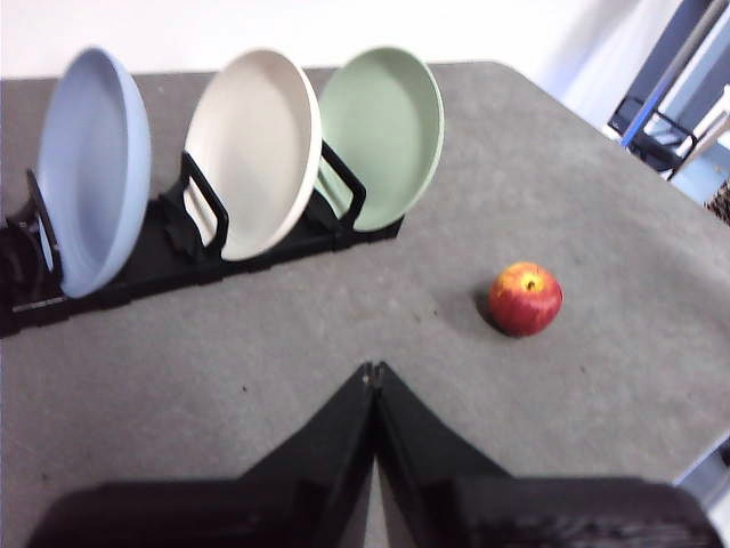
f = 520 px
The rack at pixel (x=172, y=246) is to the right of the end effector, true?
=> No.
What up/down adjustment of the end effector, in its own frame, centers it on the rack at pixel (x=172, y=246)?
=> 82 mm down.
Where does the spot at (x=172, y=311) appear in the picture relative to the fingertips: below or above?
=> Above.
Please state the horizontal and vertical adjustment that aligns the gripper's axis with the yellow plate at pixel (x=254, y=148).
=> 121 mm left, 7 mm up.
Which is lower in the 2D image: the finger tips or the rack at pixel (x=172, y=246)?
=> The finger tips.
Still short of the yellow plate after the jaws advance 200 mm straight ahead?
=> Yes.
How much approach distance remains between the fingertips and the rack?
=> About 387 mm.
